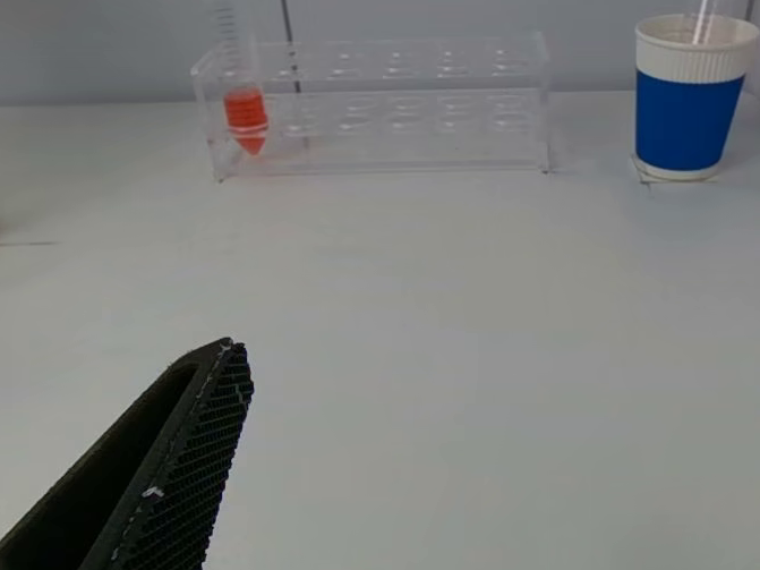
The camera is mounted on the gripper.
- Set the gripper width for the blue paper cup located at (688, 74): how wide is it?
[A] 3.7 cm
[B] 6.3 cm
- [B] 6.3 cm
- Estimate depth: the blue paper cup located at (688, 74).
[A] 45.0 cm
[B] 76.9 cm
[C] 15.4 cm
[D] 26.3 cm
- [A] 45.0 cm
